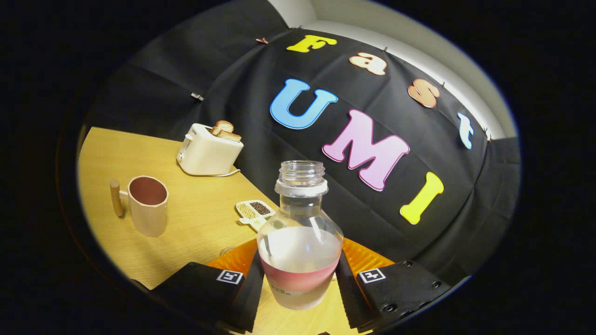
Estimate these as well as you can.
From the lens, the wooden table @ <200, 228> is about 27.0cm away.
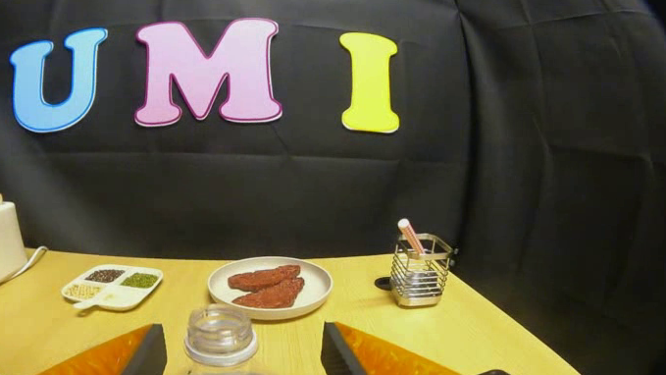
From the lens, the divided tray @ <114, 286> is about 40.3cm away.
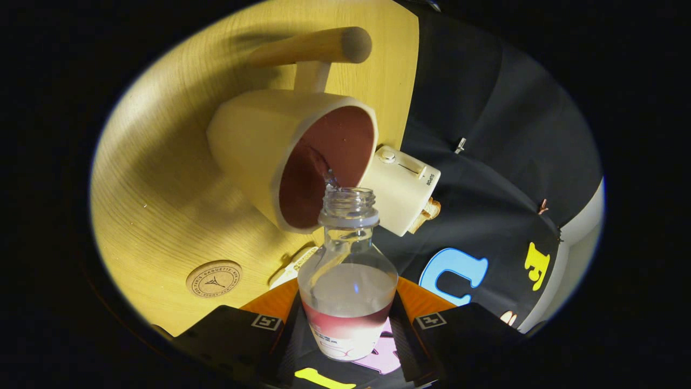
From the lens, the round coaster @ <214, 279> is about 16.8cm away.
